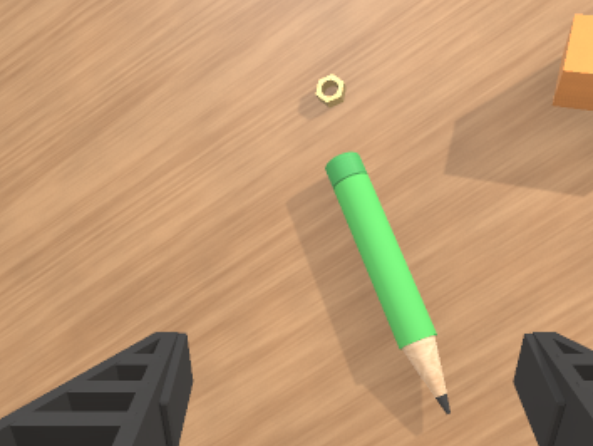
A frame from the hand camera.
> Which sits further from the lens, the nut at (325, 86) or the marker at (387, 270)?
the nut
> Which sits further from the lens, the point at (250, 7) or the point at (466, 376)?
the point at (250, 7)
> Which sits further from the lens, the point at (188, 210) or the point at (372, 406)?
the point at (188, 210)
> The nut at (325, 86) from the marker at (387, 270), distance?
10.2 cm
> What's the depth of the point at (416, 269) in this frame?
27.9 cm
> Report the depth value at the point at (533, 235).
26.9 cm
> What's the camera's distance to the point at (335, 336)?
28.1 cm
